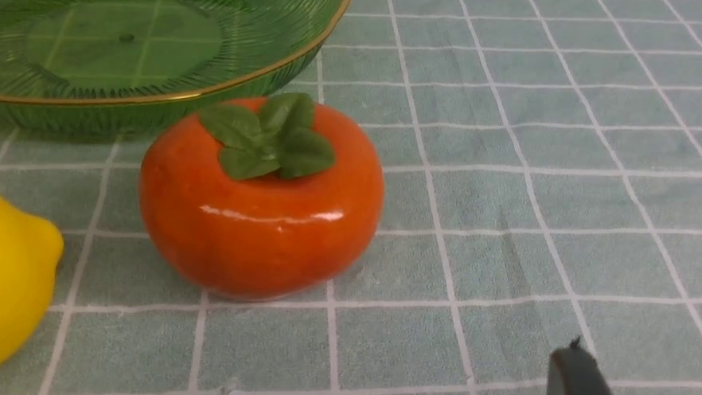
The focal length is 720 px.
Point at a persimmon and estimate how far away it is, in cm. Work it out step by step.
Location: (263, 185)
Edges: (148, 234), (377, 157)
Size in pixels = √((377 - 148)² + (234 - 157)²) = 242 px
Real size ≈ 8.6 cm
Distance = focal length × real size / size in pixels = 720 × 8.6 / 242 = 25.6 cm
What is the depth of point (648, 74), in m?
0.419
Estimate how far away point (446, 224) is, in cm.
31.4
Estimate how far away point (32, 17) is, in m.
0.417
